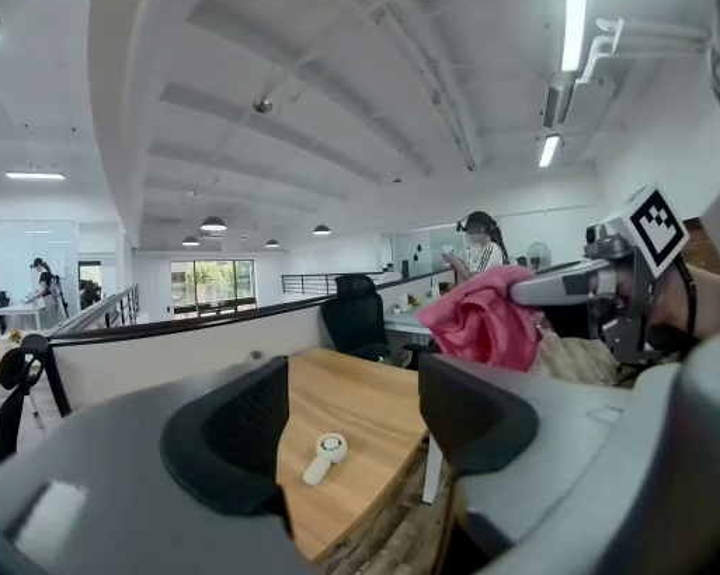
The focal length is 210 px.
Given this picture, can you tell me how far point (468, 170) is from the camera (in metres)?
4.631

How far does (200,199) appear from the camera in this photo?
4.747 metres

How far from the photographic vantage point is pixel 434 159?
4481mm

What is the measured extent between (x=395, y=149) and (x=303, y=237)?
4.074 meters

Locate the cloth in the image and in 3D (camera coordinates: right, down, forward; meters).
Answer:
(482, 321), at (0.122, 0.037, 0.197)

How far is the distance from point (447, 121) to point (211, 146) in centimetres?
433.0

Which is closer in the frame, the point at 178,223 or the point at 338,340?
the point at 338,340

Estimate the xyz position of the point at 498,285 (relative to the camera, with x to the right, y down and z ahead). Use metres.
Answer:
(0.140, 0.001, 0.193)

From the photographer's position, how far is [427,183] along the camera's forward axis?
206.43 inches

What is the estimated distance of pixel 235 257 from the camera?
20.105 ft

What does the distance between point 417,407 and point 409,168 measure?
585.7 centimetres

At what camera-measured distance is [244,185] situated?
4738 mm

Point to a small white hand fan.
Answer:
[323,456]

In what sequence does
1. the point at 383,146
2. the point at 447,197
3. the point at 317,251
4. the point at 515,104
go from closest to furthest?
the point at 515,104, the point at 383,146, the point at 447,197, the point at 317,251

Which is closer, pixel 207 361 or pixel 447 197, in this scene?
pixel 207 361

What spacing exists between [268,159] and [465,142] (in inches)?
163.83

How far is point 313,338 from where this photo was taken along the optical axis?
4.262 ft

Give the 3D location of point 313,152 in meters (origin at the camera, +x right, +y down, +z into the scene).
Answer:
(-0.967, -2.790, 3.778)

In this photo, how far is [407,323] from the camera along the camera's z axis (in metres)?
1.671
